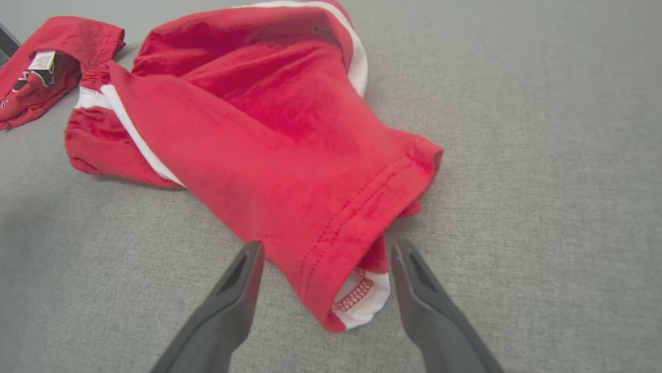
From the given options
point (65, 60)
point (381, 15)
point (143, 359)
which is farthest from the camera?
point (65, 60)

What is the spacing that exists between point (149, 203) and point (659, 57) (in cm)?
31.9

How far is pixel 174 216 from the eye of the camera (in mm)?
188

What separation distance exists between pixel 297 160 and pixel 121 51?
1.462 ft

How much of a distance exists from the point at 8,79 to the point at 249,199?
473 mm

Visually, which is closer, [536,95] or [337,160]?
[337,160]

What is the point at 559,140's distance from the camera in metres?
0.154

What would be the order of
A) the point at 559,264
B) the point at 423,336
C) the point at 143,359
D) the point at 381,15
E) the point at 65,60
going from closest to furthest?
the point at 423,336 → the point at 559,264 → the point at 143,359 → the point at 381,15 → the point at 65,60

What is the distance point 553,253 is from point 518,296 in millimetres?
22

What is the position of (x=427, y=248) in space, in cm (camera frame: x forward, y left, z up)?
(13.4, -4.0, -2.6)

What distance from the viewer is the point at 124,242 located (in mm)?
189

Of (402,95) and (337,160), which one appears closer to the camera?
(337,160)

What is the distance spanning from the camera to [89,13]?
76.9cm

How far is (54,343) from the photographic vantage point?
16.2cm

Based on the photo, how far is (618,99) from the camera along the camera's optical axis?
0.164 meters

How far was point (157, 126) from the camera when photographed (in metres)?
0.184

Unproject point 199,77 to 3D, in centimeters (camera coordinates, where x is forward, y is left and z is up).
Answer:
(20.9, 8.7, 7.2)

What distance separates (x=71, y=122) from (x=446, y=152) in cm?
25.7

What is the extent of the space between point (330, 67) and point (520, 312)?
0.148 m

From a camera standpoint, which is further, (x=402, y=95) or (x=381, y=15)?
(x=381, y=15)

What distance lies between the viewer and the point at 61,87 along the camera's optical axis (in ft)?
1.259

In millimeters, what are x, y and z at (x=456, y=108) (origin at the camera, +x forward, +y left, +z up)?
(186, -72, 45)

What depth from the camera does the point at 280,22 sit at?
0.201 m
